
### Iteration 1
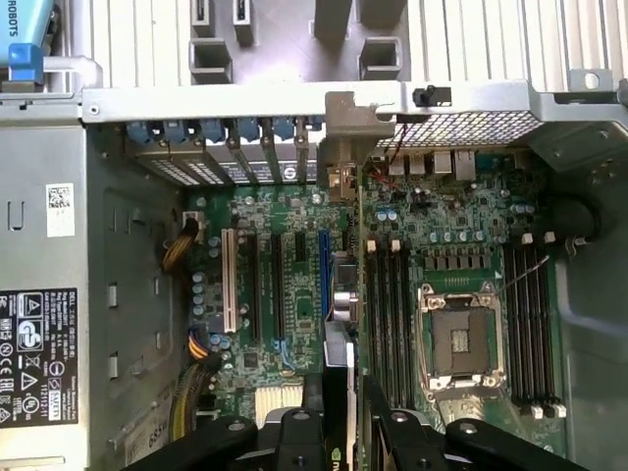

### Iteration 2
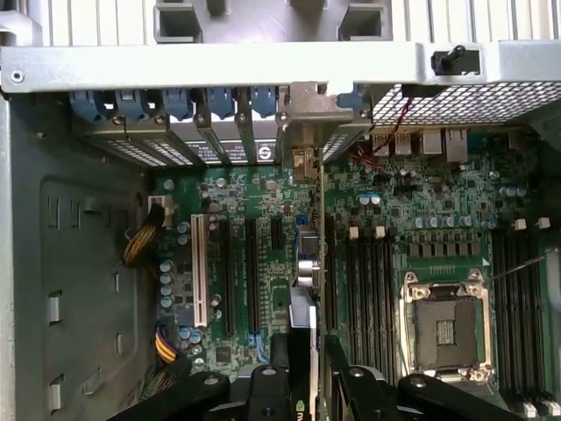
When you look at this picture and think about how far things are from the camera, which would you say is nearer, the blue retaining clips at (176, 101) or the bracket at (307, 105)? the bracket
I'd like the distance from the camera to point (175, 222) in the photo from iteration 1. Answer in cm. approximately 32.3 centimetres
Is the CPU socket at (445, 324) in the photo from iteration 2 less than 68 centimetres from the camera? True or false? true
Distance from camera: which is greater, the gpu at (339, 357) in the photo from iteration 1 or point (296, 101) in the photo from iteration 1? point (296, 101) in the photo from iteration 1
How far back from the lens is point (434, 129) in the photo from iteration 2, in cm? approximately 25.7 centimetres
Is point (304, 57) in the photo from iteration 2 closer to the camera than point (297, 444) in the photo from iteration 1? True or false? false
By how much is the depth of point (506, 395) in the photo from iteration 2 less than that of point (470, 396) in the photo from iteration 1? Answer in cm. 5.1 centimetres
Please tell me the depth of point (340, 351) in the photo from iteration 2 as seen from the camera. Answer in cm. approximately 11.6 centimetres
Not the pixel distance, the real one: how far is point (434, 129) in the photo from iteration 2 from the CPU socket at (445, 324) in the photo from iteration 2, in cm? approximately 15.8 centimetres
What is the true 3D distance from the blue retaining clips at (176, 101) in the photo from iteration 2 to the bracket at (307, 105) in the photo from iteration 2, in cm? approximately 6.3 centimetres
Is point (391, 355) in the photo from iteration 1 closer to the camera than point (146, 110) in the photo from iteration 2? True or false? false
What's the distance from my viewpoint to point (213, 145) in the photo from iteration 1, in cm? approximately 22.9 centimetres
